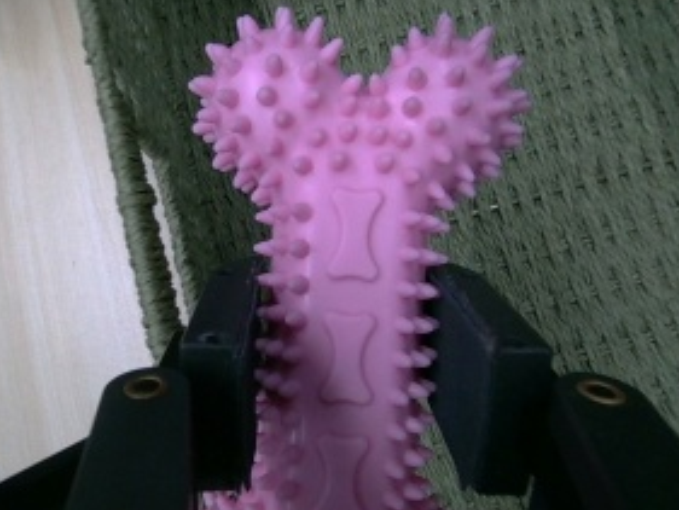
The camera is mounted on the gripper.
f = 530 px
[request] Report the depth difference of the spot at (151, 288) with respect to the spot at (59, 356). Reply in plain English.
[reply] Something like -4.6 inches.
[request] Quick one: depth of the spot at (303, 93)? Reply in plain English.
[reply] 3.1 inches, roughly.
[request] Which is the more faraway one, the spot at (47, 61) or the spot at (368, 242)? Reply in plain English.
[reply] The farther one is the spot at (47, 61).
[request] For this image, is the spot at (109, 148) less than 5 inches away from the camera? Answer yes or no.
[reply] No.
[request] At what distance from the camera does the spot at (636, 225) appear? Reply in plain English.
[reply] 10.3 inches, roughly.
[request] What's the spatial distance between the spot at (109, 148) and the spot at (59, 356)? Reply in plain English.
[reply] Around 6.3 inches.
